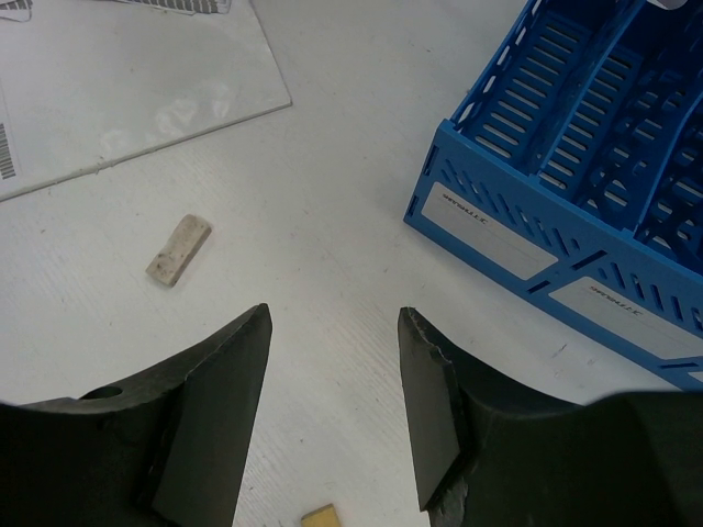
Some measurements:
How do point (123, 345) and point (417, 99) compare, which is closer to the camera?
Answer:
point (123, 345)
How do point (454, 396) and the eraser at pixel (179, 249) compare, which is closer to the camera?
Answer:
point (454, 396)
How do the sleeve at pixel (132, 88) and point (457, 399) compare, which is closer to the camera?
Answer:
point (457, 399)
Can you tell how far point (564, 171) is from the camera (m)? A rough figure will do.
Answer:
0.35
